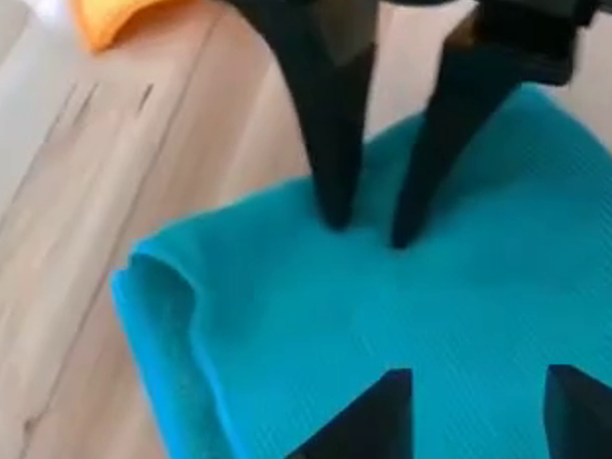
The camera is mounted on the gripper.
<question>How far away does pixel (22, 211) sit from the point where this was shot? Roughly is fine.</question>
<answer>approximately 0.26 m</answer>
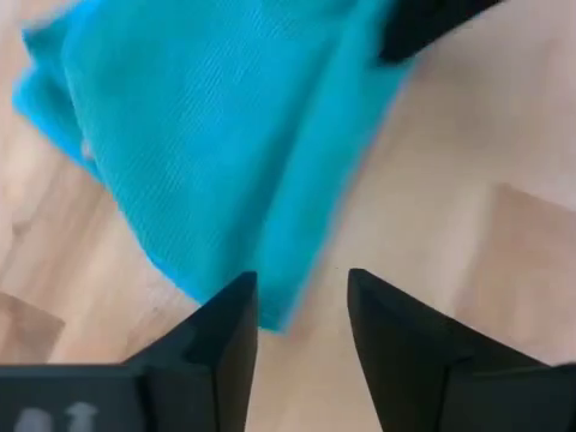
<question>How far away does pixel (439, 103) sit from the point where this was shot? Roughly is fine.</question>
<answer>approximately 0.17 m</answer>
